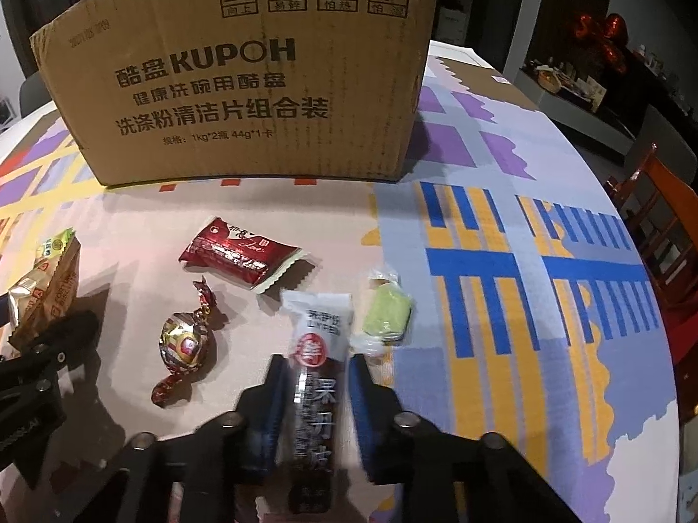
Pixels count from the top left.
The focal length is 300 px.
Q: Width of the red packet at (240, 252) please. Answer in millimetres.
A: 25 millimetres
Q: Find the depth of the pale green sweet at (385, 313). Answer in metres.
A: 0.131 metres
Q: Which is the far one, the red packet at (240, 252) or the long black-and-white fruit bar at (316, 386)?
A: the red packet
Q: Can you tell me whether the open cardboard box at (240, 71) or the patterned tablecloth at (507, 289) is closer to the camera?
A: the open cardboard box
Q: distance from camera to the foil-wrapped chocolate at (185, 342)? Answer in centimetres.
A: 11.7 centimetres
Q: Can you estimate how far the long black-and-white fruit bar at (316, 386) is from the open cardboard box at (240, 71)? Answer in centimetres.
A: 14.9 centimetres
